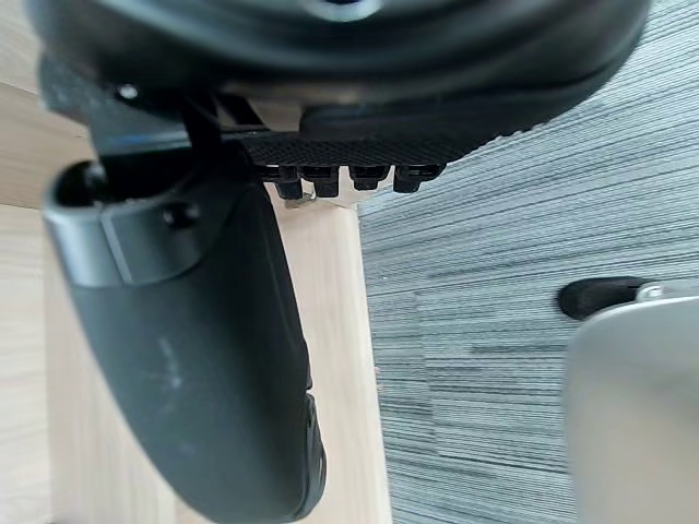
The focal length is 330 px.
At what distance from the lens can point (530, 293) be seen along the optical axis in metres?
0.547

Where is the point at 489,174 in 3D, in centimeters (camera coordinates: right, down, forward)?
(23.8, -16.1, 58.7)

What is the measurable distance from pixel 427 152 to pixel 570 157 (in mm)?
569

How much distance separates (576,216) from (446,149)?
55.1cm

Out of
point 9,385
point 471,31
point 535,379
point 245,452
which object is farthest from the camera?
point 535,379

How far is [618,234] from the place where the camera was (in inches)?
19.20

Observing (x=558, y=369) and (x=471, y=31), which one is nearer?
(x=471, y=31)

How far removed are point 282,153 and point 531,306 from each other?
0.569 meters

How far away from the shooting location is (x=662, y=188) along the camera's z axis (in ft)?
1.516

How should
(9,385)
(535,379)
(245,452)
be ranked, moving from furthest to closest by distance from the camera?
(535,379)
(9,385)
(245,452)

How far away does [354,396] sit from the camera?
66.7 cm

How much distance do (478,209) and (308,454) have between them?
581mm

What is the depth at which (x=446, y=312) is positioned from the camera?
2.039ft

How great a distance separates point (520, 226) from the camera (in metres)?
0.558

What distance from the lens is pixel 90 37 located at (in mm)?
41

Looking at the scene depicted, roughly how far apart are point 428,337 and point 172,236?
24.79 inches

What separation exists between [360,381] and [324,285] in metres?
0.211

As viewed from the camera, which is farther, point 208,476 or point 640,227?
point 640,227

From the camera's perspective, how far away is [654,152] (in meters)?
0.468

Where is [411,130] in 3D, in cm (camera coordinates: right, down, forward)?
(1.1, -2.6, 6.3)

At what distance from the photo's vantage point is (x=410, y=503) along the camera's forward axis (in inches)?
25.40

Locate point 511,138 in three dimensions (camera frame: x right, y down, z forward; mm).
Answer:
(268, -218, 568)

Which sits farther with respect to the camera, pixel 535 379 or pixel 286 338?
pixel 535 379
